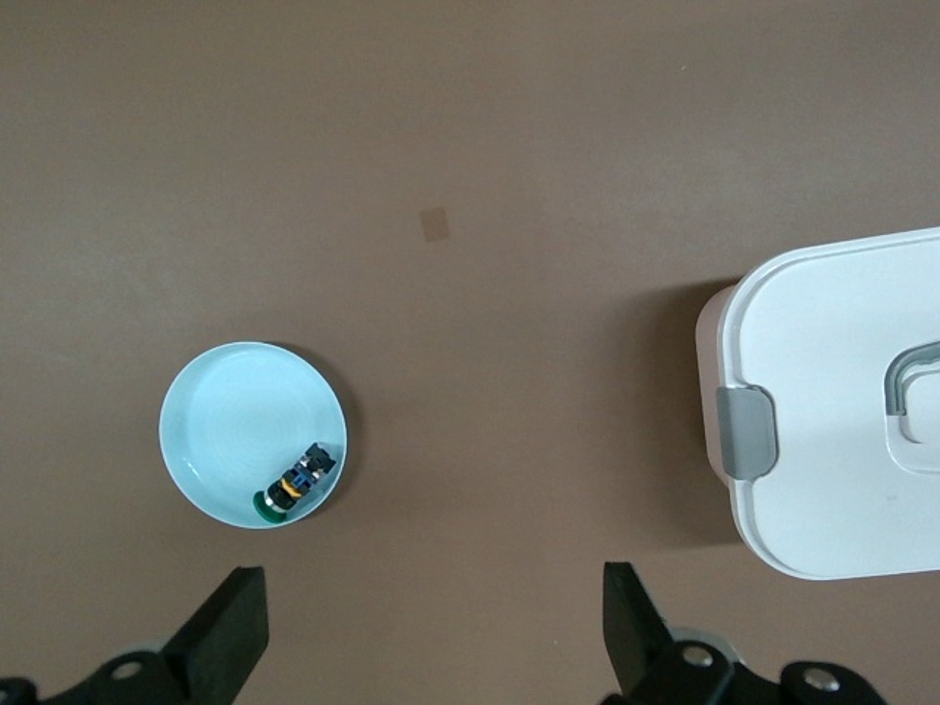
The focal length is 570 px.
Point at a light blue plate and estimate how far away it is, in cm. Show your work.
Position in the image: (250, 404)
Edge pixels: (253, 342), (253, 528)
Size in pixels = 528 − 342 = 186 px
Physical size ≈ 18.3 cm
Distance = focal length × physical size / size in pixels = 570 × 18.3 / 186 = 56.1 cm
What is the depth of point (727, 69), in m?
0.511
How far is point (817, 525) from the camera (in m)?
0.393
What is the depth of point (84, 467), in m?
0.582
